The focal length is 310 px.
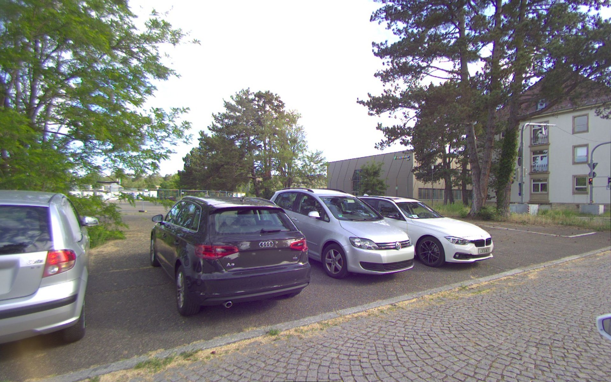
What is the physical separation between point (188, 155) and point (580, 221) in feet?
234

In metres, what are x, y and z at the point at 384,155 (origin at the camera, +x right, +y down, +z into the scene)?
(15.62, -7.44, 63.69)

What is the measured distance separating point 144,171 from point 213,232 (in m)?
8.79

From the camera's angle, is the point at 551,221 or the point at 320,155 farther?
the point at 320,155

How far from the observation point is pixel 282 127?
1717 inches

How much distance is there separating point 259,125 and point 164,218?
42177 mm

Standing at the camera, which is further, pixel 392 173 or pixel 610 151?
pixel 392 173

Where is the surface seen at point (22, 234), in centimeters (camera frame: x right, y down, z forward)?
(-277, 38, 304)

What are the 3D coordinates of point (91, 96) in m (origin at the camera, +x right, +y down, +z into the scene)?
(-4.96, -2.12, 7.17)

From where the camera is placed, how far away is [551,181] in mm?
39491

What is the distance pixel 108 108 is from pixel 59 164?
3.55 m

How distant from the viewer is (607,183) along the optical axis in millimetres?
35133

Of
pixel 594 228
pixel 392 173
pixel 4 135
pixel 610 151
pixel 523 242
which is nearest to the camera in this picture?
pixel 4 135

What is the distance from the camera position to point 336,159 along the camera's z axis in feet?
254

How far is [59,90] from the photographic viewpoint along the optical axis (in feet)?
23.3

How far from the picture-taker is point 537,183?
41.0 metres

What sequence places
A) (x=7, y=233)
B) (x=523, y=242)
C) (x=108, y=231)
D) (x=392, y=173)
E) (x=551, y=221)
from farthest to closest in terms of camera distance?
(x=392, y=173), (x=551, y=221), (x=523, y=242), (x=108, y=231), (x=7, y=233)

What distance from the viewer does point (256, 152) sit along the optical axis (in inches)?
1730

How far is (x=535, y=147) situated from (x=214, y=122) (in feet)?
150

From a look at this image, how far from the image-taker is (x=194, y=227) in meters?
3.90

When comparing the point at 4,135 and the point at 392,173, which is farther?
the point at 392,173

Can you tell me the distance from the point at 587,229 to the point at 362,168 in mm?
37156

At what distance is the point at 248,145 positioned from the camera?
53340mm
